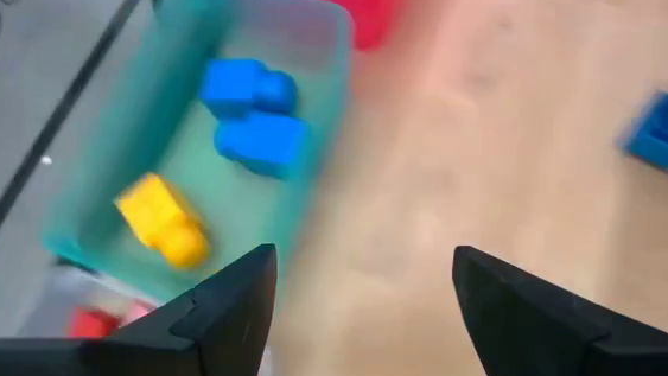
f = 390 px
[request] If a text caption were centered exactly between the blue block seen at [666, 138] and the small yellow block seen at [165, 223], on which side of the caption would the blue block seen at [666, 138] be: right or left?
[reply] right
[request] If a card slides sideways across the lens and the small yellow block seen at [165, 223] is still visible after the blue block seen at [666, 138] is hidden, which side did the card come from, left or right?
[reply] right
